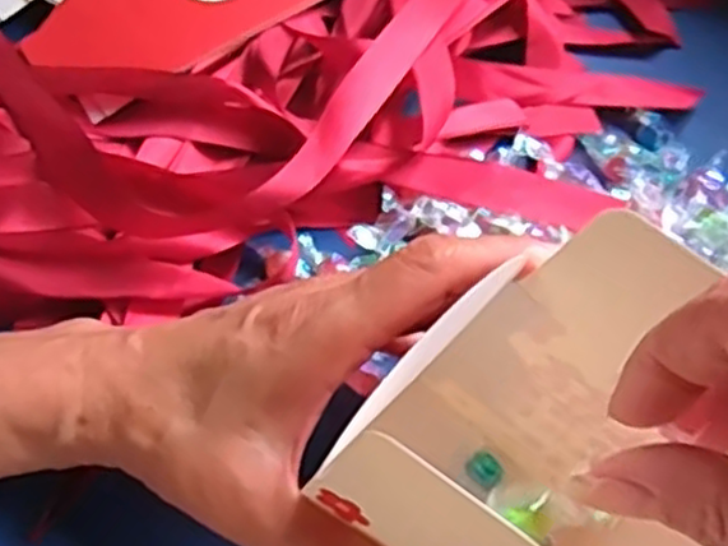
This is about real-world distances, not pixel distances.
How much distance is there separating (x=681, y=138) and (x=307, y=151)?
19.2 cm

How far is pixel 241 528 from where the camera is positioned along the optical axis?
0.223 metres

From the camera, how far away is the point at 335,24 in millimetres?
379

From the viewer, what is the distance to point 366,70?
0.355m

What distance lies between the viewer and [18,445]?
0.238 metres

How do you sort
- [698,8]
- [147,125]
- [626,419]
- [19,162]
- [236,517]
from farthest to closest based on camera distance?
[698,8] > [147,125] > [19,162] > [236,517] > [626,419]

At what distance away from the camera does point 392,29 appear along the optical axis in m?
0.370

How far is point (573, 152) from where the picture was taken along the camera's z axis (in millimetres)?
398

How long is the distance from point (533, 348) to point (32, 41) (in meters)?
0.256

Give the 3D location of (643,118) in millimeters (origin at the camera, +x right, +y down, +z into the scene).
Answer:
(126, -72, 410)

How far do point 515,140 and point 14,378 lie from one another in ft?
0.784

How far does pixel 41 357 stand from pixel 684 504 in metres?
0.169

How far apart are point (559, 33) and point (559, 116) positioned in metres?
0.050

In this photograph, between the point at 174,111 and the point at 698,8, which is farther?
the point at 698,8

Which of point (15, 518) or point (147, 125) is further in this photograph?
point (147, 125)

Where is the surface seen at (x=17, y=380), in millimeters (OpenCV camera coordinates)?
(-101, 32, 236)

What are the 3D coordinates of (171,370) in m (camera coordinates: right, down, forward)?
(-0.055, 0.028, 0.235)

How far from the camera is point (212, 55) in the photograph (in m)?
0.360

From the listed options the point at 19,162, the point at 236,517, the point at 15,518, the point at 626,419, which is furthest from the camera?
the point at 19,162

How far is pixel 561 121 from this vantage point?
1.320 ft

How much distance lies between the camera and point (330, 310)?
0.228 meters

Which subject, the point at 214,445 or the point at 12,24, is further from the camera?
the point at 12,24

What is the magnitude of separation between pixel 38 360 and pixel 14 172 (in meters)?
0.107
